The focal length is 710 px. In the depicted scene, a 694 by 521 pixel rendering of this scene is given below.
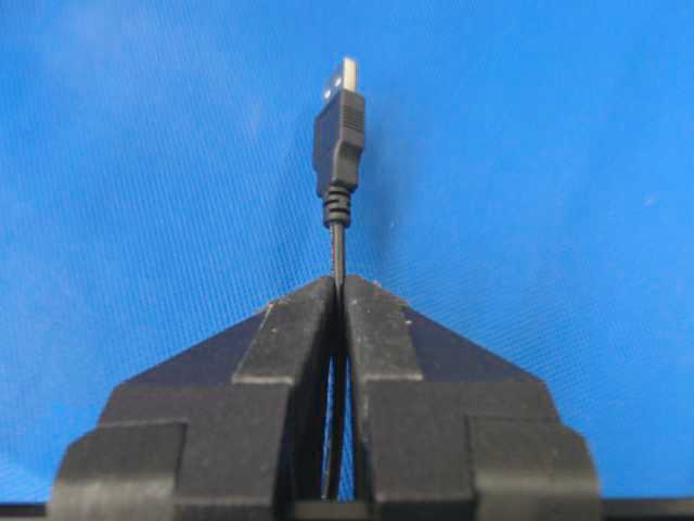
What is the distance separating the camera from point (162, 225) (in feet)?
0.614

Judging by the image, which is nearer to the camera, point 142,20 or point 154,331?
point 154,331

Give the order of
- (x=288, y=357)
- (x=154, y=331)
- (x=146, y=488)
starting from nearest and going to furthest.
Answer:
(x=146, y=488) < (x=288, y=357) < (x=154, y=331)

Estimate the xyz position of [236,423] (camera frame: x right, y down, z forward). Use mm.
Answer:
(-11, 16, 72)

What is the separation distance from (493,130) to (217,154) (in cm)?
8.2

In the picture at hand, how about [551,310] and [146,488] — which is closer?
[146,488]

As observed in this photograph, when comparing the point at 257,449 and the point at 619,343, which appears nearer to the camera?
the point at 257,449

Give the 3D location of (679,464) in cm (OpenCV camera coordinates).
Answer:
(8.8, 5.0, 18.3)

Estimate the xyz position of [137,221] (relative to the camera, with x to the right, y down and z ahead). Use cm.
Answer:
(-5.4, -1.3, 18.7)

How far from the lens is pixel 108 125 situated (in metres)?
0.196

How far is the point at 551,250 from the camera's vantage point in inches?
7.87

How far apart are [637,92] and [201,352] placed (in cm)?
17.9

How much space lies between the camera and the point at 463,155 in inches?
8.14

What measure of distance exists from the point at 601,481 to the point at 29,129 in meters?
0.178

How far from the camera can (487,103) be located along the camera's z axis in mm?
213

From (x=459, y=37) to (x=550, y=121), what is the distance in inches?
1.54

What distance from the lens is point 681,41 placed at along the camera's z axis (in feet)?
0.759

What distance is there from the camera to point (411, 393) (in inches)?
3.10

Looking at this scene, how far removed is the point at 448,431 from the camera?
0.237ft

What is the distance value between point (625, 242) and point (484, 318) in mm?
50

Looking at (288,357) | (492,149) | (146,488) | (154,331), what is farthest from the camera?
(492,149)

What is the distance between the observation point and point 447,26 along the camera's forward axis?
0.223 metres

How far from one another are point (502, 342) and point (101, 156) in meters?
0.120
